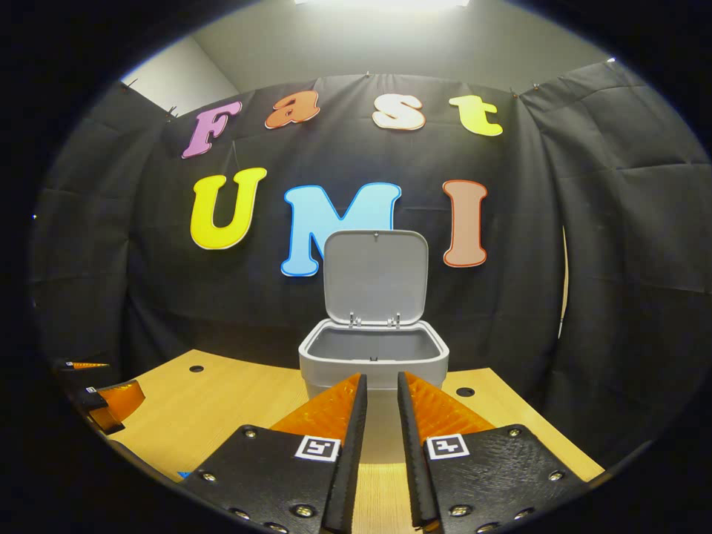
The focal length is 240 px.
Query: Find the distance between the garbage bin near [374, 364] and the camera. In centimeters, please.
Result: Looks like 25.1 cm.
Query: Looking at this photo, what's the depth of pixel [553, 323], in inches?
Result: Looks like 22.5 in.
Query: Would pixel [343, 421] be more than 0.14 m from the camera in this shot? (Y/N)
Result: N
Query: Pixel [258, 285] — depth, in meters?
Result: Close to 0.689 m.
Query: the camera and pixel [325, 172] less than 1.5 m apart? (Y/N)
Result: Y
